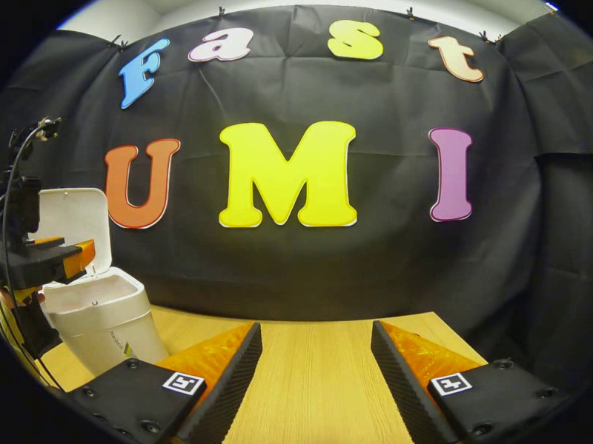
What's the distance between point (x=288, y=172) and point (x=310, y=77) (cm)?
That's roughly 36.3cm.
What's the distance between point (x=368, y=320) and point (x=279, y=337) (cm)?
That's roughly 29.1cm.
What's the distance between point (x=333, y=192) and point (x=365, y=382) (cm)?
That's roughly 54.5cm.
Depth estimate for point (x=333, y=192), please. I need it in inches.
Somewhere near 23.9in.
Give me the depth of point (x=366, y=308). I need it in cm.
Roughly 66.7cm from the viewpoint.
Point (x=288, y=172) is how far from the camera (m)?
Looks like 0.613m.
